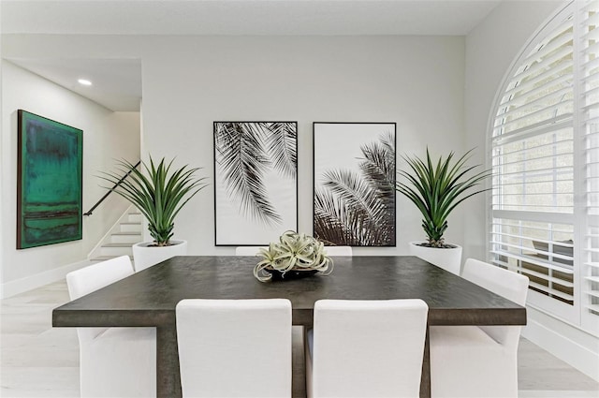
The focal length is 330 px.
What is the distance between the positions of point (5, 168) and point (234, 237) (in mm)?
2689

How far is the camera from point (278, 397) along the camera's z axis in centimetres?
115

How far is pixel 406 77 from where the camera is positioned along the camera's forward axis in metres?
3.61

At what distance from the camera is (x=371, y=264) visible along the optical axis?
2.03 meters

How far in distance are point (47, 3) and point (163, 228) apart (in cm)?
227

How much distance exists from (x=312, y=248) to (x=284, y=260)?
15 cm

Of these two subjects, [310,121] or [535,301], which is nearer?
[535,301]

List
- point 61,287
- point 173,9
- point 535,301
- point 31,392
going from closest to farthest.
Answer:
point 31,392 → point 535,301 → point 173,9 → point 61,287

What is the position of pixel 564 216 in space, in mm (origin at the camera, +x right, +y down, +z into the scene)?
(1798, 120, 2260)

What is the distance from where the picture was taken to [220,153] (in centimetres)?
355

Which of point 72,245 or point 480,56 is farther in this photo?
point 72,245

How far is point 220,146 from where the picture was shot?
3.55m

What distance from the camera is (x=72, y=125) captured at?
470cm

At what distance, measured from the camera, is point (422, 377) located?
1260 mm

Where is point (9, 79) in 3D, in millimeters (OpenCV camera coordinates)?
(-3241, -1341, 3732)

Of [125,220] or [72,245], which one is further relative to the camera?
[125,220]

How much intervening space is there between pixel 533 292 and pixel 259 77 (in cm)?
320

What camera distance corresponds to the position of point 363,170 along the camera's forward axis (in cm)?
356

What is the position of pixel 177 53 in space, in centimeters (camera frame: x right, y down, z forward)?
(-131, -155, 357)

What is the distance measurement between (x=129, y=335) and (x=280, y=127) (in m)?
2.55

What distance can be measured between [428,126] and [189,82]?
262 centimetres

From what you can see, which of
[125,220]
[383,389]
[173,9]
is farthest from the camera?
[125,220]

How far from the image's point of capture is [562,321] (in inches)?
90.0
